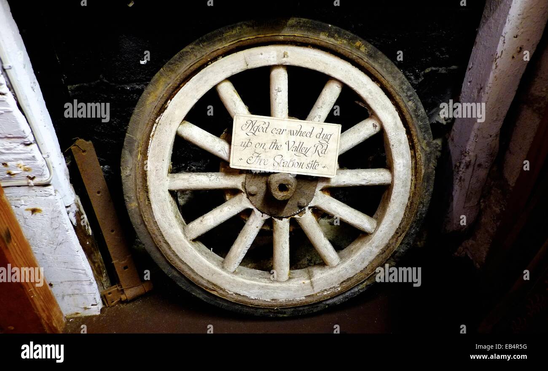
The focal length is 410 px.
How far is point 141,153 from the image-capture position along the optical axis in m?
1.33

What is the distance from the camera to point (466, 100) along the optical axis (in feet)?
5.10

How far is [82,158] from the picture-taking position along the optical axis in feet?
4.77

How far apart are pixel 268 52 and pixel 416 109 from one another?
0.51 meters

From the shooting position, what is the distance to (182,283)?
4.82 ft

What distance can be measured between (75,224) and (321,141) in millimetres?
923

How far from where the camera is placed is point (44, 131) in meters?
1.32

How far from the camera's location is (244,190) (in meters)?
1.40

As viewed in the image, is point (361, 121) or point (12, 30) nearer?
point (12, 30)

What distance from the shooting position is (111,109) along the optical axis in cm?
148

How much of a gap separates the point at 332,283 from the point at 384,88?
2.32 ft

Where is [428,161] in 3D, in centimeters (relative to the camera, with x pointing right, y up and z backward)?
(52, 8, -139)

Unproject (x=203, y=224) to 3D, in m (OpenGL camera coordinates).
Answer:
(-0.24, -0.13, -1.42)

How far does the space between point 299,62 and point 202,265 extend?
30.0 inches

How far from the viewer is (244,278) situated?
1.49 metres

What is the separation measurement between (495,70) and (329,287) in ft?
3.09

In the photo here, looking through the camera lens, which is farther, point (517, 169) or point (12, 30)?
point (517, 169)

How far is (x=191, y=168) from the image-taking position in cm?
164

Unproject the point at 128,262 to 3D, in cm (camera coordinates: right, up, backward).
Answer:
(-56, -30, -161)

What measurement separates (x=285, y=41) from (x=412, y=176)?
0.62 metres
